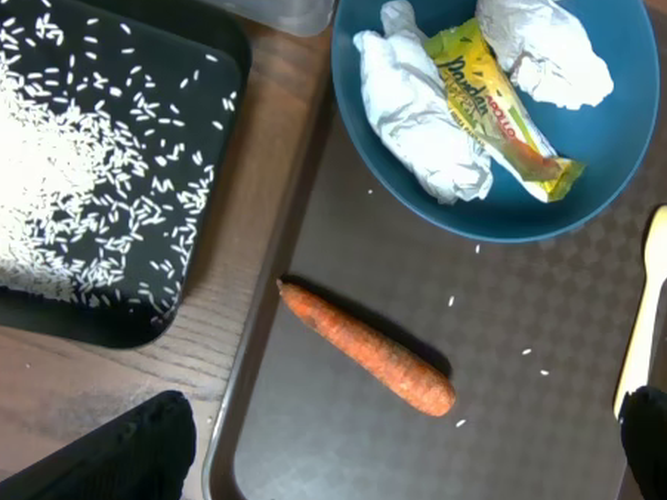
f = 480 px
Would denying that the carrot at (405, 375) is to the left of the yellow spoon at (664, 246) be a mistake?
Yes
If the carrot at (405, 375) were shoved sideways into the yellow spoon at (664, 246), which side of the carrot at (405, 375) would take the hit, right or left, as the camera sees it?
Right
